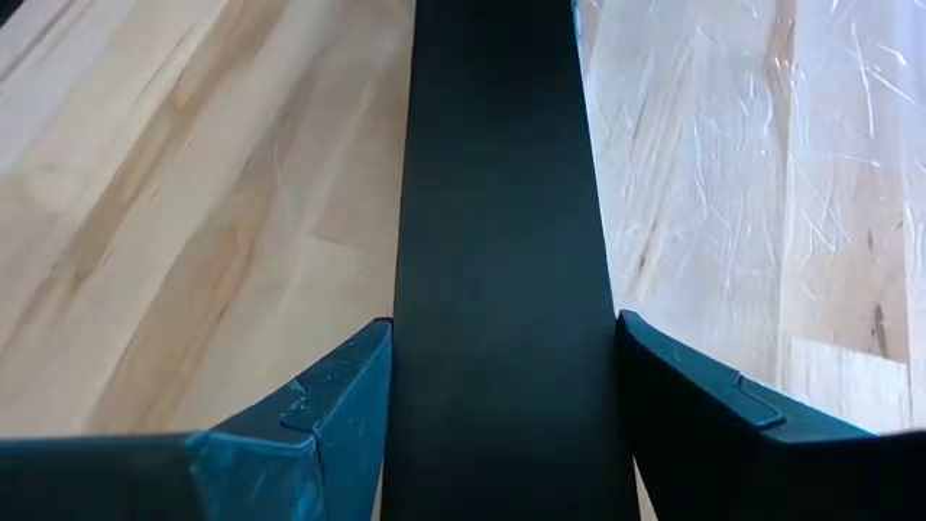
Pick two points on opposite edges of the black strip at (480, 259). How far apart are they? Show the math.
Physical size ≈ 4.8 cm
Edge pixels: (398, 259), (605, 259)
Size in pixels = 605 − 398 = 207 px
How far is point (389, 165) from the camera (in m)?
0.193
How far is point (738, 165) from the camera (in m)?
0.190
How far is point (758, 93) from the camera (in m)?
0.203
